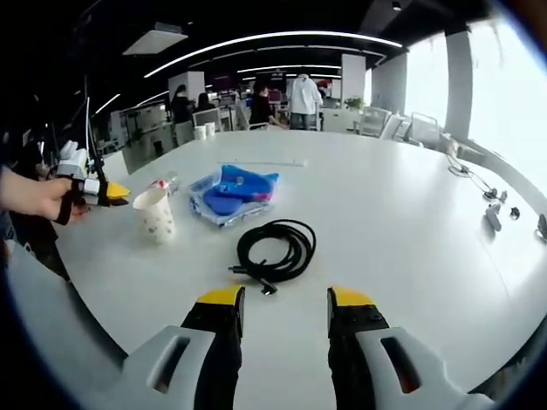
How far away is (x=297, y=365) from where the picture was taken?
125mm

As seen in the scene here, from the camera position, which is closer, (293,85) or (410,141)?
(410,141)

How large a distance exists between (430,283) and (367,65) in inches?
257.15

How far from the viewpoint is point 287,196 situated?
0.39m

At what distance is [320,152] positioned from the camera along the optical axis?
653 millimetres

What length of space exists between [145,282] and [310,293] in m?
0.24

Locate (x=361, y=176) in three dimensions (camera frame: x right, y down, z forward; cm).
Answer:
(24.2, -8.0, 46.4)

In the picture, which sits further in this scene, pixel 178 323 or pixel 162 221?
pixel 162 221

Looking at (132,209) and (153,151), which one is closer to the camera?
(132,209)

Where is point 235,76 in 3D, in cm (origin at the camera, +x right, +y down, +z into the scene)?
(-77.3, -253.5, 293.6)

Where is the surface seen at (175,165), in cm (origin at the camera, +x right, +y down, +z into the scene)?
(-38.9, -15.8, 64.8)

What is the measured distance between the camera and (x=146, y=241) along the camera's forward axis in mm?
286

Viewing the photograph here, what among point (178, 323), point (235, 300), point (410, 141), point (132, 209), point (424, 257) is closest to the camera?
point (235, 300)

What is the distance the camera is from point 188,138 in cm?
324.9

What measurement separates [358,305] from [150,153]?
532.2 centimetres

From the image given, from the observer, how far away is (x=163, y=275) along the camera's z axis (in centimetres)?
22.3

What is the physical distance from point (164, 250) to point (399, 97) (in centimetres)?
509.3

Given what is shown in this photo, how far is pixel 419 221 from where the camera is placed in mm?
287

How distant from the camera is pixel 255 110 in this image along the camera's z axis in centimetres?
260.5

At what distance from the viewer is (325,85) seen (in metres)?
4.65

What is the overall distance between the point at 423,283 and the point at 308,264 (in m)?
0.17

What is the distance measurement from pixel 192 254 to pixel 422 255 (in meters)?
0.37

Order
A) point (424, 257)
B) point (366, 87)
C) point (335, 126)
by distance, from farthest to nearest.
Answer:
1. point (366, 87)
2. point (335, 126)
3. point (424, 257)
